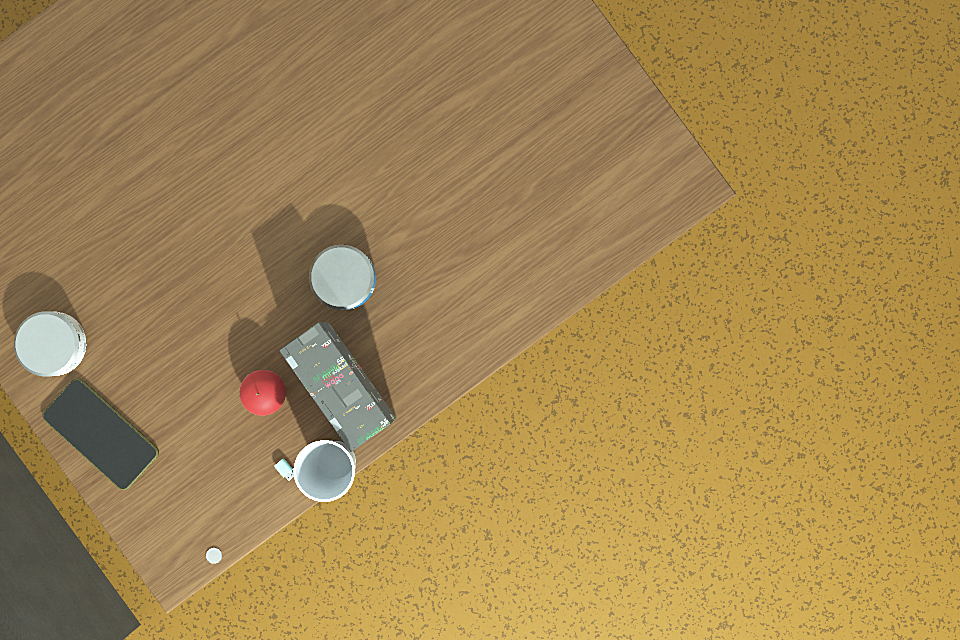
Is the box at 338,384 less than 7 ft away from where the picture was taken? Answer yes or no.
yes

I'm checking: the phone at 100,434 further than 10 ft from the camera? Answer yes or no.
no

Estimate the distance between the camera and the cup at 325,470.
5 ft

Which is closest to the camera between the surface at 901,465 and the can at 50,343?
the can at 50,343

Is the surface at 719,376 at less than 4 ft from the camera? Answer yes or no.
no

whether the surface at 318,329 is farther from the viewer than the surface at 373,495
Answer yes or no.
no

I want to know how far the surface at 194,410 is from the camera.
5 ft

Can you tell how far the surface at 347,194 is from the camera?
5 ft

